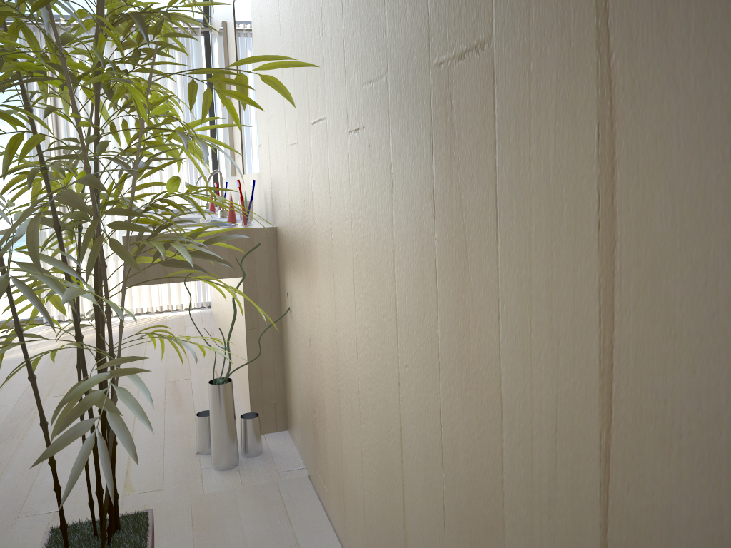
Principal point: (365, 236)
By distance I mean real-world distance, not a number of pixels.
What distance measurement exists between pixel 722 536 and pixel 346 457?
3.79 ft

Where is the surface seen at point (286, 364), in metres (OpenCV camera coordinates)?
(-0.29, 0.47, 2.31)

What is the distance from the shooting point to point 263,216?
8.61ft

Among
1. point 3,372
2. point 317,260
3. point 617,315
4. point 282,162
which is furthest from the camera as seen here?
point 3,372

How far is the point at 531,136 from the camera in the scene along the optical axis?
2.17 ft

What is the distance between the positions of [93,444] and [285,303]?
136cm

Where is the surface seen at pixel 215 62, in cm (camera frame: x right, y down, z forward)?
(-106, -123, 446)

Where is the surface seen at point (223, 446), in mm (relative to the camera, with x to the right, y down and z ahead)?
(-464, 689, 2070)

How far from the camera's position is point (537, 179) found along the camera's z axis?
656 millimetres

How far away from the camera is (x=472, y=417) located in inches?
33.2

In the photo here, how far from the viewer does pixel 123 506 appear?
6.14 feet

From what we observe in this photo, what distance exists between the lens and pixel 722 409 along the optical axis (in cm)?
45

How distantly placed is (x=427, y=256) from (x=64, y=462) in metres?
1.84

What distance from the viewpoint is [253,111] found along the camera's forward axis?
9.05ft

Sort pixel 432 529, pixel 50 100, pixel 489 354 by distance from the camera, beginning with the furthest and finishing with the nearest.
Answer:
pixel 50 100, pixel 432 529, pixel 489 354

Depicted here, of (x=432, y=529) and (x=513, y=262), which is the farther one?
(x=432, y=529)

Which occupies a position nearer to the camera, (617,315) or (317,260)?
(617,315)

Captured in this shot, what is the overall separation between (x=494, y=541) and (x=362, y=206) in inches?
26.1

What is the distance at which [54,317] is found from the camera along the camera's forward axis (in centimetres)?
440

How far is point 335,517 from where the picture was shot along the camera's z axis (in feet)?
5.53

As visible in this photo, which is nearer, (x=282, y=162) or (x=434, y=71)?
(x=434, y=71)

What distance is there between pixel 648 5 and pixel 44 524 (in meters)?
1.99

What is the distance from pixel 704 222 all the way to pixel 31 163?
4.04 ft
